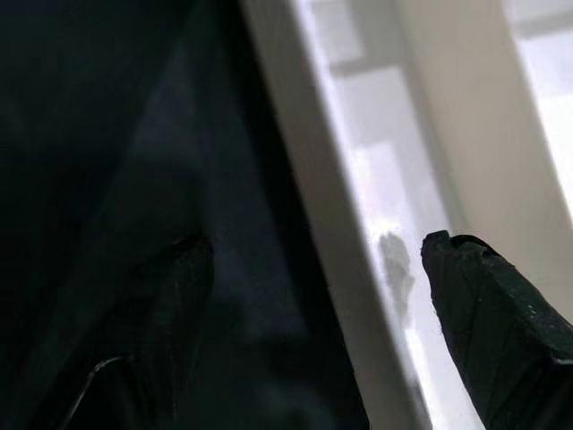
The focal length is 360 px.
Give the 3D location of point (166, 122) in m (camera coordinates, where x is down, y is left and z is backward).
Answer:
(-0.032, 0.042, -0.131)

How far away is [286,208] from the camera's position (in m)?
0.13

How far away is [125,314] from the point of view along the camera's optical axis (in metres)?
0.07

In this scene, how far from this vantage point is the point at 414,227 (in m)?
0.14

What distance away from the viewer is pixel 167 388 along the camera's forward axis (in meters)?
0.07

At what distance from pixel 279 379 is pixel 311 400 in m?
0.01

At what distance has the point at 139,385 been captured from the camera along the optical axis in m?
0.06

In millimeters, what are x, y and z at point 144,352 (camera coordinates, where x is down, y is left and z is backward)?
(24, 23, -61)

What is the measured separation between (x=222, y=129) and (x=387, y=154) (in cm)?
6.5

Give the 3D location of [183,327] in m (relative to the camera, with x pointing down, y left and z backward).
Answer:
(0.025, 0.021, -0.077)

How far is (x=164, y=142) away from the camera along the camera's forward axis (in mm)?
130

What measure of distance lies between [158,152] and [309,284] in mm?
71

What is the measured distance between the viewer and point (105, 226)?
124mm

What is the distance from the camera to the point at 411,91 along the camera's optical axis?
148 mm

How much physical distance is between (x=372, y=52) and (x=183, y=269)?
0.12 meters

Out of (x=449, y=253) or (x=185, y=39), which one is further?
(x=185, y=39)

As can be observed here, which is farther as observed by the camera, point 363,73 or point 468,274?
point 363,73

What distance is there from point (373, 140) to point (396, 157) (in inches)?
0.45

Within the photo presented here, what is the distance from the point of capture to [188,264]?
0.09 meters

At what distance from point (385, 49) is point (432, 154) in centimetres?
4.7

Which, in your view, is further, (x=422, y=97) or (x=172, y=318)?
(x=422, y=97)
